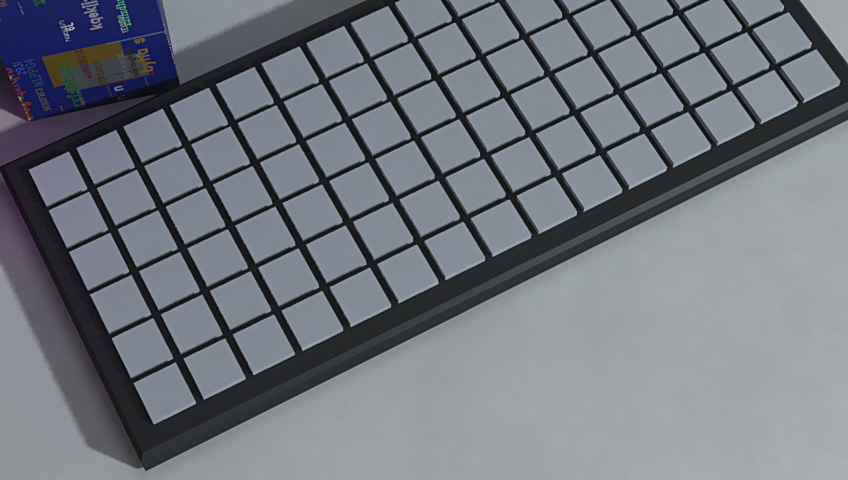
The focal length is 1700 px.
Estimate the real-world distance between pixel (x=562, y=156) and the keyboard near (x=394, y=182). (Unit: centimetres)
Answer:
about 6.2 centimeters
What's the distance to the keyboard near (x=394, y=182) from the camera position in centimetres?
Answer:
about 62.0 centimeters
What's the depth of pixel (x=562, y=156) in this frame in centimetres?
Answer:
about 62.4 centimeters
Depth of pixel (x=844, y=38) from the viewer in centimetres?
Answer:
about 66.4 centimeters
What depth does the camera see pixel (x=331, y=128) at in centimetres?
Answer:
about 63.4 centimeters
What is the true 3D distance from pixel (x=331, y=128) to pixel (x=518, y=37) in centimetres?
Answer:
about 8.1 centimeters
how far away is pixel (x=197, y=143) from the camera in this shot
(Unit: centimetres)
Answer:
about 62.8 centimeters
